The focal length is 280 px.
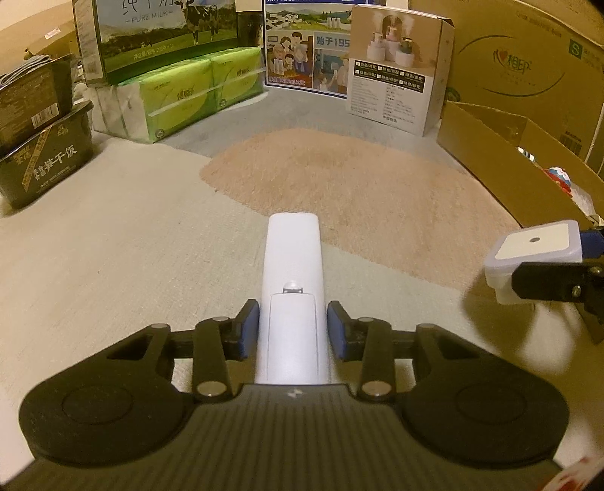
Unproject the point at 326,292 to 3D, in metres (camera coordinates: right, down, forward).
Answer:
(0.021, 0.034, 0.177)

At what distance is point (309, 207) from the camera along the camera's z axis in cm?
23.9

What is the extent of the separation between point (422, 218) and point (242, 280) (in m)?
0.161

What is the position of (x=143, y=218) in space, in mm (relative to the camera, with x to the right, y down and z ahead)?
(-137, -19, 230)

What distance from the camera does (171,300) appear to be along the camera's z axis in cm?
17.1

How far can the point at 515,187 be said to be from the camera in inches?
8.73

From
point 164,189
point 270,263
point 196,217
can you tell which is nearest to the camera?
point 270,263

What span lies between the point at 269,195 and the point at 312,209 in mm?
43

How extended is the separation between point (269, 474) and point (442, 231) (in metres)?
0.230

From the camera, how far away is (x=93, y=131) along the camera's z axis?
41.3cm

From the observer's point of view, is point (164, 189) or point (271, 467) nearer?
point (271, 467)

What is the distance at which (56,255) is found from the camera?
196 mm

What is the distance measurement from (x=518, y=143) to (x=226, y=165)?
485 millimetres

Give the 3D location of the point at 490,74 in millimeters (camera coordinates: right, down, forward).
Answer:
(332, -280, 328)

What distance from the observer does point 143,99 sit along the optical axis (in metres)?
0.294

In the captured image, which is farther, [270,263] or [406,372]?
[270,263]

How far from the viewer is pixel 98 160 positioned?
1.061 feet

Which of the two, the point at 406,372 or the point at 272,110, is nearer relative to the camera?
the point at 406,372

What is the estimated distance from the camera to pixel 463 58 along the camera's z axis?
34.1cm

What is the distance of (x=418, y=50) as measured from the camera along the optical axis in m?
0.282

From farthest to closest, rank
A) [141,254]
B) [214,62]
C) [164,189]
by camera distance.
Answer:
1. [214,62]
2. [164,189]
3. [141,254]

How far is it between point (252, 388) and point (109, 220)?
0.244m

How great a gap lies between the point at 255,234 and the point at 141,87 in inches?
10.22
